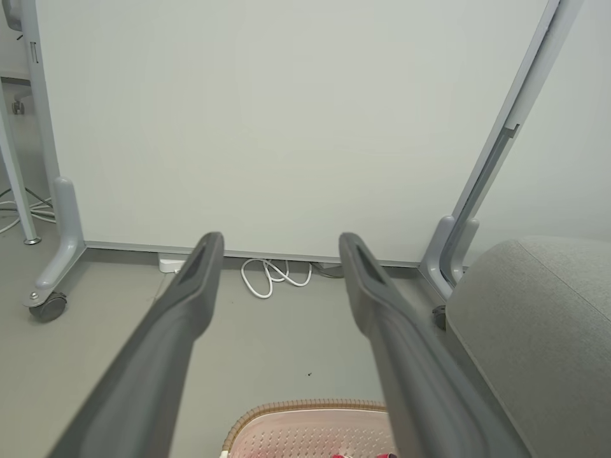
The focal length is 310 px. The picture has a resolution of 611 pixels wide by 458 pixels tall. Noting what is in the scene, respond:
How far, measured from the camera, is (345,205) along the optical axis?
785 mm

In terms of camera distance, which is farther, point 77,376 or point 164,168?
point 164,168

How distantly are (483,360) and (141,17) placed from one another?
33.99 inches

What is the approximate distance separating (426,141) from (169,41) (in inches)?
22.74

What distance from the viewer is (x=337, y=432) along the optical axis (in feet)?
1.491

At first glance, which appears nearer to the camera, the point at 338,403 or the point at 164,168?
the point at 338,403

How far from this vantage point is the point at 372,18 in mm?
574

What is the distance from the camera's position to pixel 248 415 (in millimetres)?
387

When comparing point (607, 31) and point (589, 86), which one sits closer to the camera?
point (607, 31)

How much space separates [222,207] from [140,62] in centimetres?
33.8

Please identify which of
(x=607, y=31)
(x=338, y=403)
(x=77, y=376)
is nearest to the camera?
(x=338, y=403)

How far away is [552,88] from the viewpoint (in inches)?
27.44

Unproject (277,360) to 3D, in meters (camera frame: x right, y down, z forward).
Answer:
(-0.057, 0.274, 0.648)

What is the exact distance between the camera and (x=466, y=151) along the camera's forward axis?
75.5cm

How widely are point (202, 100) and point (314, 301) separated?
1.790 feet

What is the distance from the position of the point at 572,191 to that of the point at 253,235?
34.61 inches

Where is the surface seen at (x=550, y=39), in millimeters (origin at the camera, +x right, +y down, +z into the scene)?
(525, -404, 646)

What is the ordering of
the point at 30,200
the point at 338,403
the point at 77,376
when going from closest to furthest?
the point at 338,403, the point at 77,376, the point at 30,200

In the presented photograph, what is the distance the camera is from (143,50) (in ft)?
1.778

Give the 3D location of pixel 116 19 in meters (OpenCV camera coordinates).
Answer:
(-0.334, -0.371, 0.509)

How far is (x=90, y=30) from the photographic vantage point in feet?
1.679

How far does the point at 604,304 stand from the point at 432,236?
46.5 cm

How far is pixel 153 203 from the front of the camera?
2.307 ft
